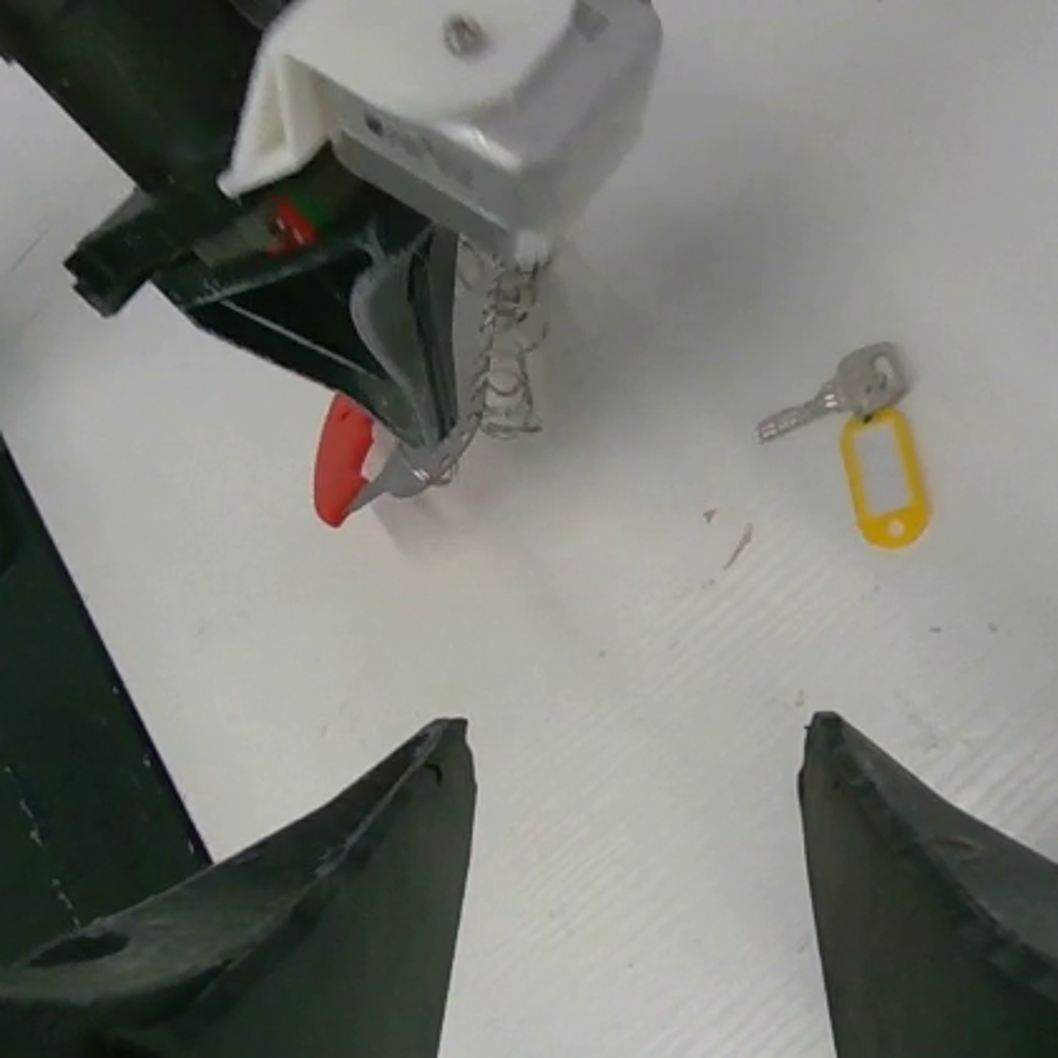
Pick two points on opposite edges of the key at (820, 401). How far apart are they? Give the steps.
Physical size ≈ 5.2 cm
Opposite edges: (756, 430), (901, 366)
Apparent size = √((901 − 756)² + (430 − 366)²) = 158 px
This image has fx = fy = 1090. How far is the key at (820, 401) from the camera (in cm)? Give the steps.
Depth = focal length × physical size ÷ apparent size = 1090 × 5.2 ÷ 158 = 35.9 cm
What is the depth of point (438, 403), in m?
0.300
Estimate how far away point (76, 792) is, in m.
0.461
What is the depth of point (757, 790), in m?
0.343
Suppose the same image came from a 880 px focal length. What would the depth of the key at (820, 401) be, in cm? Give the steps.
Depth = focal length × physical size ÷ apparent size = 880 × 5.2 ÷ 158 = 29.0 cm
